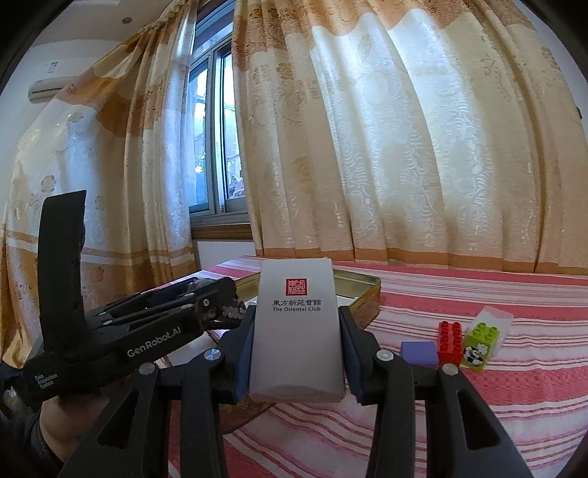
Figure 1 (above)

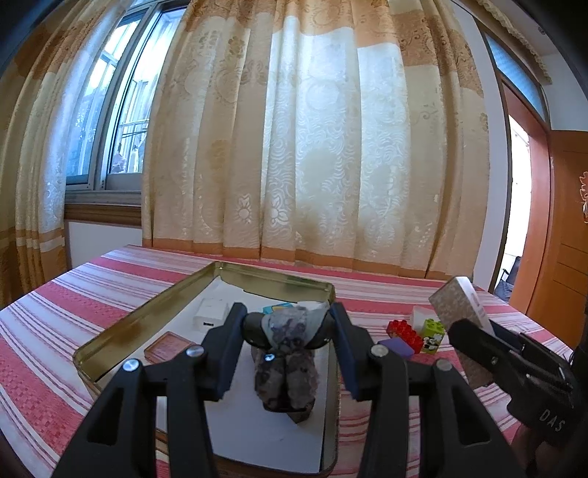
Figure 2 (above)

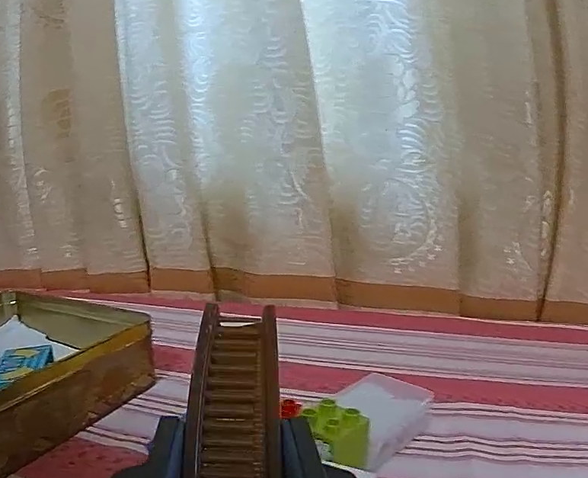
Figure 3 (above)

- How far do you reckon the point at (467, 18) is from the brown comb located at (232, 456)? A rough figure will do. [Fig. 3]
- About 56 centimeters
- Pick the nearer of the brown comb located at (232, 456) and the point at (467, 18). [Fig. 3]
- The brown comb located at (232, 456)
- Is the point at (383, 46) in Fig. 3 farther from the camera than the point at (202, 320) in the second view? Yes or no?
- Yes
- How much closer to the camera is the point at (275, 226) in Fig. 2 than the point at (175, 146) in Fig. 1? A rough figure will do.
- 29 centimeters
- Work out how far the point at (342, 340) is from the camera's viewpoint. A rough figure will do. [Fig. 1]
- About 10 centimeters
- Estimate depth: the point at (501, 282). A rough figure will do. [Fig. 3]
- About 54 centimeters
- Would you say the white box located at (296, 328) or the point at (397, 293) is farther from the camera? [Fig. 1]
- The point at (397, 293)
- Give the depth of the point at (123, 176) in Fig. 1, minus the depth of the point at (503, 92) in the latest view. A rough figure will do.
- 38 centimeters
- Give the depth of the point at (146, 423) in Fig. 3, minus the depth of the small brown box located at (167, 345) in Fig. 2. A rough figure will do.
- 10 centimeters
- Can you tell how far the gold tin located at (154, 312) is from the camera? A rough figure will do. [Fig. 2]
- About 21 centimeters
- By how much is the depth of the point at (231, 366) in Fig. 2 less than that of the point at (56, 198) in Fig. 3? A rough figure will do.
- 52 centimeters
